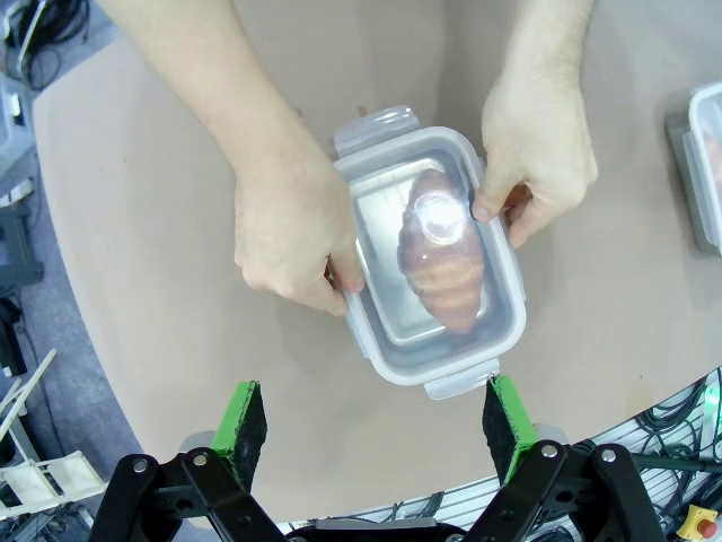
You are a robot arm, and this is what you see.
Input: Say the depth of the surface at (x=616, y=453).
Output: I'd say 84 millimeters.
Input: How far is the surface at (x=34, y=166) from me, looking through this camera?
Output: About 1211 millimeters.
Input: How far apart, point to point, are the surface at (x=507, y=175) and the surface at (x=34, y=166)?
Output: Around 1739 millimeters, point to point.
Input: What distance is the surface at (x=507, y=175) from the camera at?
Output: I'd estimate 206 millimeters.
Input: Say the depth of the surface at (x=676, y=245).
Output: 354 millimeters, roughly.
